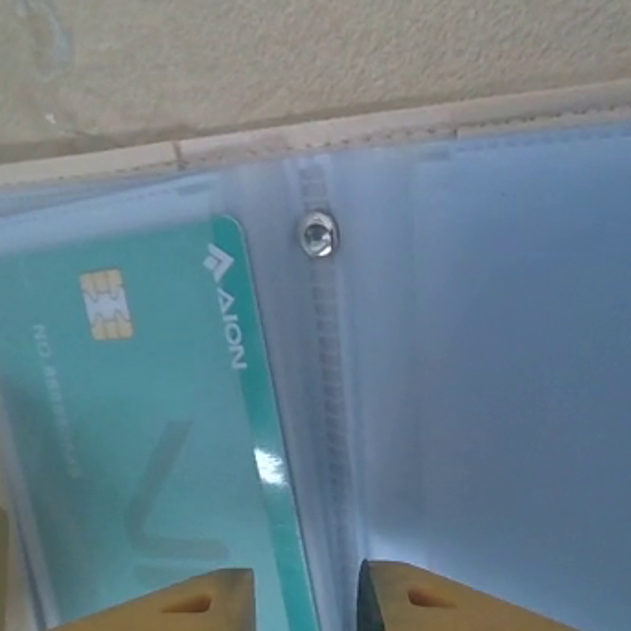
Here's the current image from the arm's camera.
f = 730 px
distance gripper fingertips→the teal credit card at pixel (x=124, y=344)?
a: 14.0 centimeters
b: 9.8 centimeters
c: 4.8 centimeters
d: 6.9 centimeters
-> c
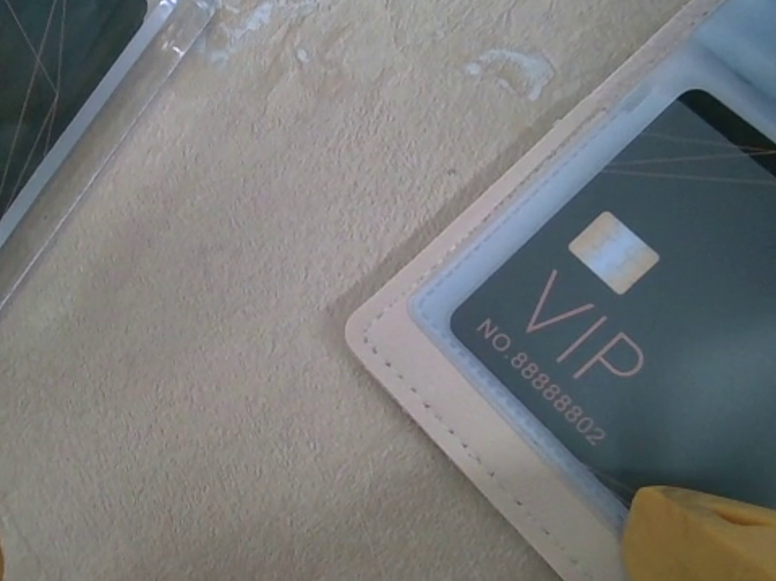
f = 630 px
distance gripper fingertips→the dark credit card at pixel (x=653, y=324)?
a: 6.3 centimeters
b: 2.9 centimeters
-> a
